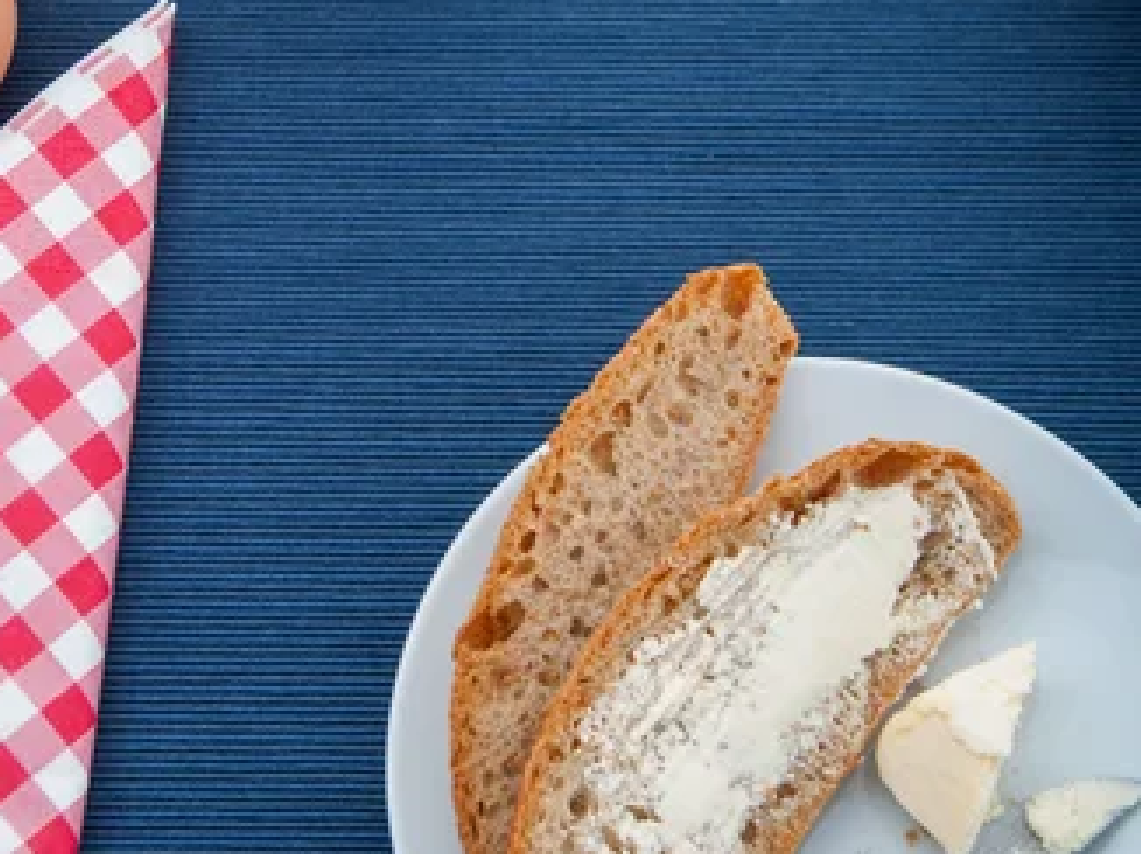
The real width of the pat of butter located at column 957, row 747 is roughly 0.9 inches.
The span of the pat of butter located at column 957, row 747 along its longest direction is 1.5 inches.
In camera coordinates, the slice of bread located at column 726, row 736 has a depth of 25.3 inches.
